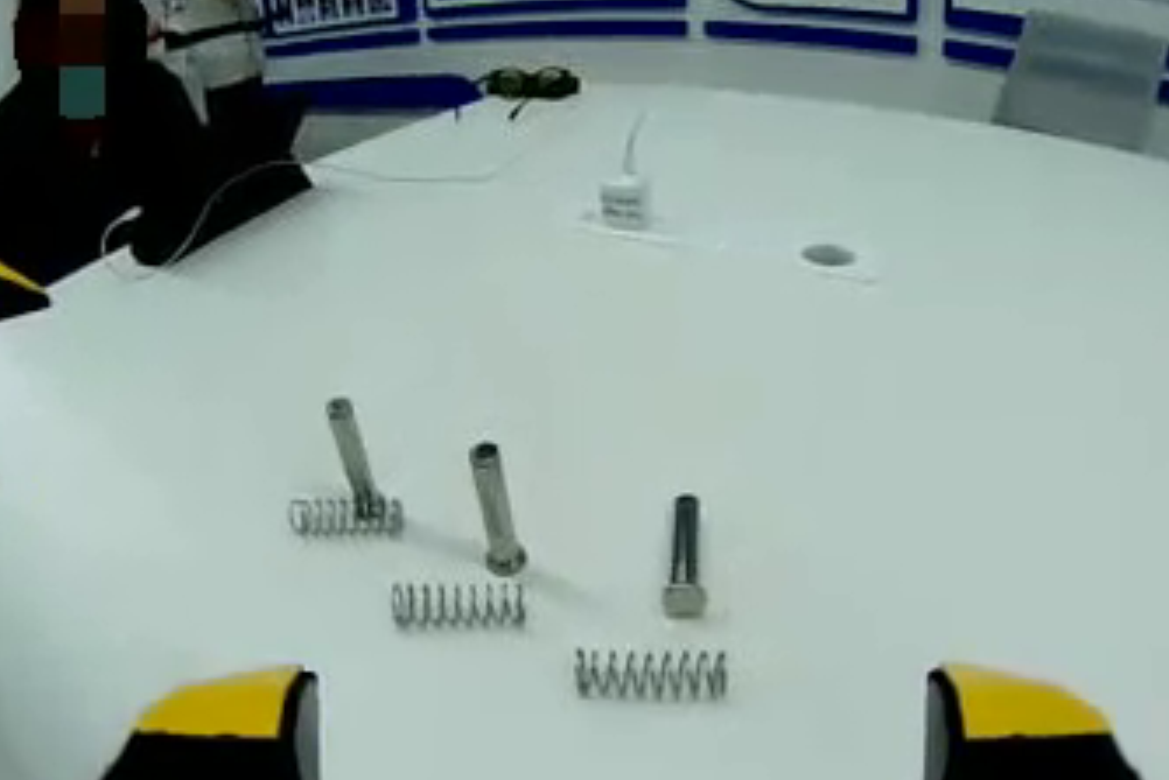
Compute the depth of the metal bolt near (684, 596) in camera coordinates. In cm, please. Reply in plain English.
25.4 cm.
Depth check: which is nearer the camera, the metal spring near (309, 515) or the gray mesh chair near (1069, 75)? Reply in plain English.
the metal spring
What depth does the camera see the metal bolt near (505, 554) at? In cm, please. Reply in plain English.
Close to 28.1 cm.
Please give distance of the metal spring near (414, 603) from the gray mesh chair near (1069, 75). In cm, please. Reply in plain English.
About 176.3 cm apart.
